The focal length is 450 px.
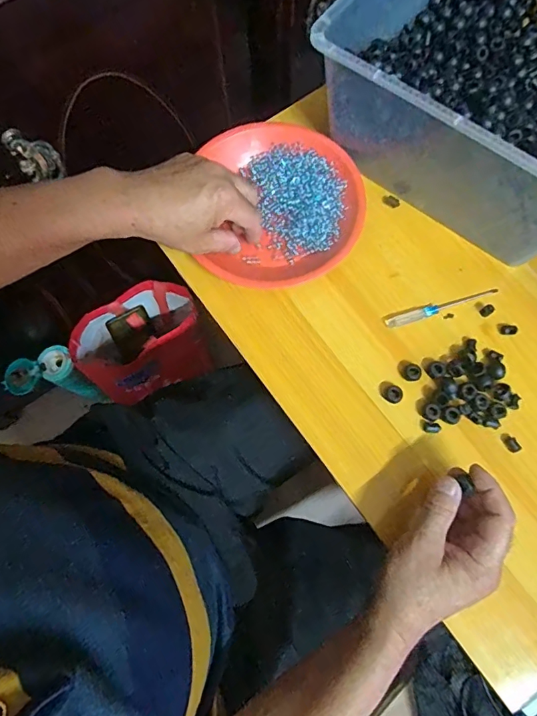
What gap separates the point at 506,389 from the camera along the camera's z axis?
1.438 ft

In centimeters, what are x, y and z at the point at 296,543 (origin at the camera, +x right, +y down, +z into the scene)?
(3.5, 23.2, 56.4)

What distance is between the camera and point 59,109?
0.467m

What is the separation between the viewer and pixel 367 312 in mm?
474

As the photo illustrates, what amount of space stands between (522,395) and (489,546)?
0.581 ft

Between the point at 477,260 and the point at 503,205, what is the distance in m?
0.077

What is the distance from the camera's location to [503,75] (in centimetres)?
51.6

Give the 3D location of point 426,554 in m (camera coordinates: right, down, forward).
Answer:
(0.121, 0.151, 0.346)

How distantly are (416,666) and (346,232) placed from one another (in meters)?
0.585

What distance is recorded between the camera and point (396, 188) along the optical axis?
0.513m

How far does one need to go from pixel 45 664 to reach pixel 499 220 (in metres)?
0.491

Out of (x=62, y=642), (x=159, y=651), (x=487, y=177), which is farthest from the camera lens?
(x=487, y=177)

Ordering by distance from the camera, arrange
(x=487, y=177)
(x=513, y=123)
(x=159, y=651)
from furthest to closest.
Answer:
(x=513, y=123)
(x=487, y=177)
(x=159, y=651)

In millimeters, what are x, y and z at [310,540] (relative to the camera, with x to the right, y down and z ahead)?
(52, 229, 565)

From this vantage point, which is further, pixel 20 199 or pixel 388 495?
pixel 388 495

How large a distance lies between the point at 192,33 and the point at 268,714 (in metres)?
0.644

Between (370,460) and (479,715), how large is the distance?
0.441 metres

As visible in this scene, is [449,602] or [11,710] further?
[449,602]

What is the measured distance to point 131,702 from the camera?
28.1cm

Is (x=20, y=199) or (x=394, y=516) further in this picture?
(x=394, y=516)

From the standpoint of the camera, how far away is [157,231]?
393 mm

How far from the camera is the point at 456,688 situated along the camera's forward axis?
2.010 ft

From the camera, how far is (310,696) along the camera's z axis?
34.9 centimetres
